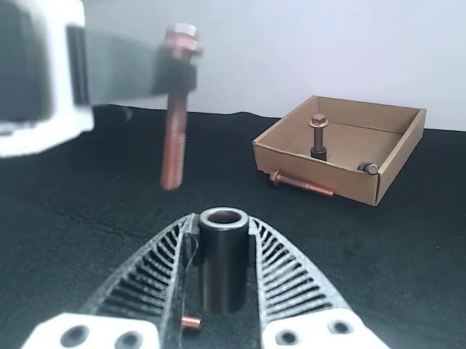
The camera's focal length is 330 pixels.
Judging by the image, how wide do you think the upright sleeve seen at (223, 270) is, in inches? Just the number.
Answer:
0.8
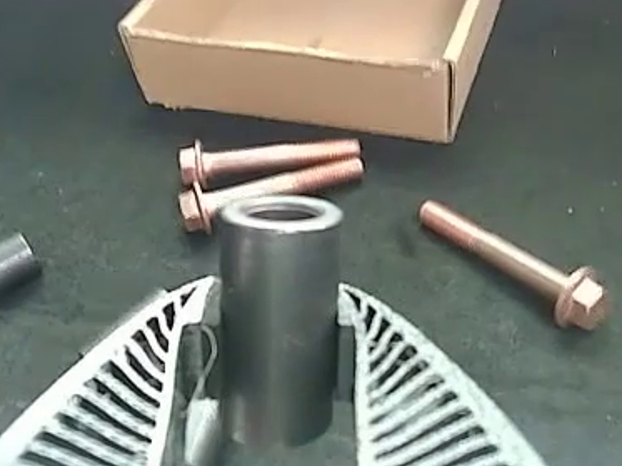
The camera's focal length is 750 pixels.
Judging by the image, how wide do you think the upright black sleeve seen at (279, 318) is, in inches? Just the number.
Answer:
0.7
